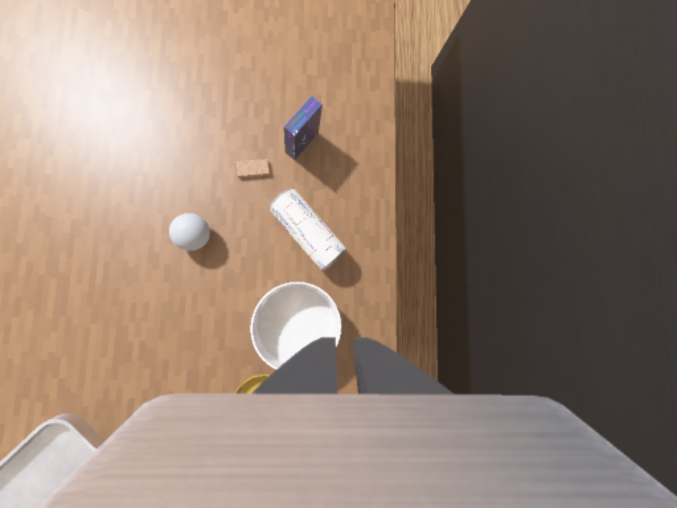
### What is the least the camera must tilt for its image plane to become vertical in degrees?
About 80 deg.

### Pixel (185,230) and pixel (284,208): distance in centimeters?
About 14.6cm.

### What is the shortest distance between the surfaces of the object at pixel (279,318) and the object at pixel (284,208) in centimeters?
About 2.9cm.

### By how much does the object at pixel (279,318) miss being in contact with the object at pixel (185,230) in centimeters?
About 12.3cm.

